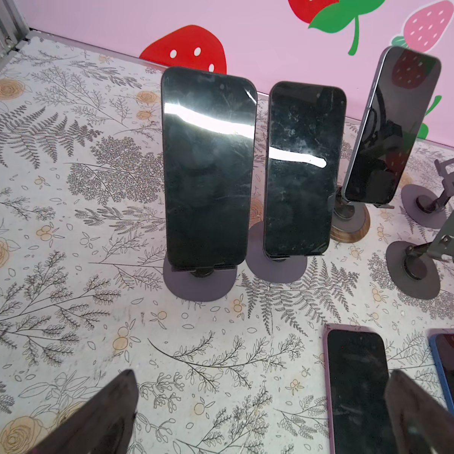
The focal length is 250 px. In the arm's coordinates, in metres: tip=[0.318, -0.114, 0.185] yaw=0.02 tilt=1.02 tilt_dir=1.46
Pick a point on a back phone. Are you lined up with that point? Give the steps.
Back phone: pixel (355, 361)
Spot straight below the gripper: (219, 396)
Gap right in the picture ≈ 0.143 m
Gap up in the picture ≈ 0.030 m
Picture right, in the arm's axes = (cos(yaw), sin(yaw)) = (cos(0.02), sin(0.02)) = (1.000, 0.020)
Picture up, in the arm's axes = (-sin(yaw), cos(yaw)) = (-0.020, 1.000)
Move = gap right * picture right + gap up * picture up = 0.143 * (1.000, 0.020) + 0.030 * (-0.020, 1.000) = (0.142, 0.033) m
New position = tip + move = (0.318, -0.114) + (0.142, 0.033) = (0.460, -0.081) m
Distance to move = sqrt(0.142^2 + 0.033^2) = 0.146 m
Lined up (within 0.02 m)? 0.146 >= 0.02, so no
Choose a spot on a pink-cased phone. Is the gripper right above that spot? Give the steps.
Pink-cased phone: pixel (330, 327)
Spot straight below the gripper: (219, 396)
Gap right in the picture ≈ 0.123 m
Gap up in the picture ≈ 0.066 m
Picture right, in the arm's axes = (cos(yaw), sin(yaw)) = (cos(0.02), sin(0.02)) = (1.000, 0.020)
Picture up, in the arm's axes = (-sin(yaw), cos(yaw)) = (-0.020, 1.000)
Move = gap right * picture right + gap up * picture up = 0.123 * (1.000, 0.020) + 0.066 * (-0.020, 1.000) = (0.122, 0.068) m
New position = tip + move = (0.318, -0.114) + (0.122, 0.068) = (0.440, -0.046) m
Distance to move = sqrt(0.122^2 + 0.068^2) = 0.140 m
Lined up (within 0.02 m)? 0.140 >= 0.02, so no
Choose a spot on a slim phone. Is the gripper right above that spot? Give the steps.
Slim phone: pixel (209, 103)
Spot straight below the gripper: (219, 396)
Gap right in the picture ≈ -0.036 m
Gap up in the picture ≈ 0.175 m
Picture right, in the arm's axes = (cos(yaw), sin(yaw)) = (cos(0.02), sin(0.02)) = (1.000, 0.020)
Picture up, in the arm's axes = (-sin(yaw), cos(yaw)) = (-0.020, 1.000)
Move = gap right * picture right + gap up * picture up = -0.036 * (1.000, 0.020) + 0.175 * (-0.020, 1.000) = (-0.039, 0.174) m
New position = tip + move = (0.318, -0.114) + (-0.039, 0.174) = (0.279, 0.060) m
Distance to move = sqrt((-0.039)^2 + 0.174^2) = 0.178 m
Lined up (within 0.02 m)? 0.178 >= 0.02, so no
